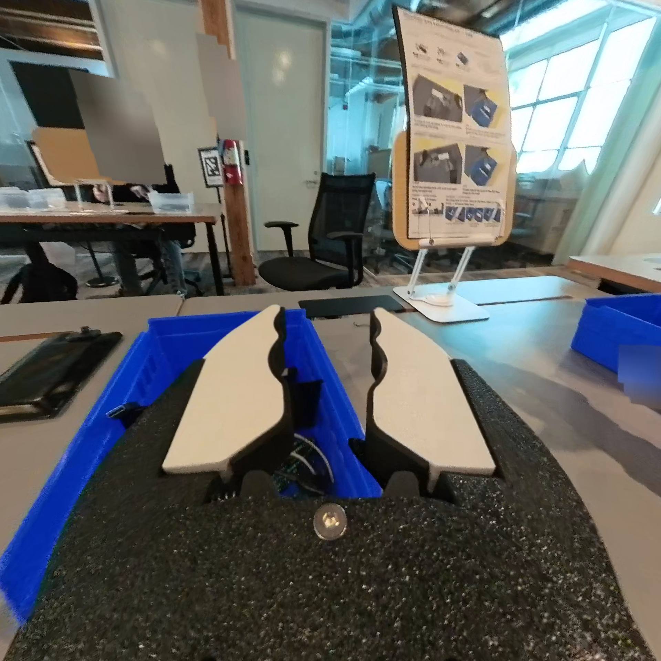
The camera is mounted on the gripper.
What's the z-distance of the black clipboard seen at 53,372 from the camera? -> 39 cm.
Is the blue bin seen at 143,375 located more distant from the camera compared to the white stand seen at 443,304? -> No.
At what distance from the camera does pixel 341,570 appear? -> 4 cm.
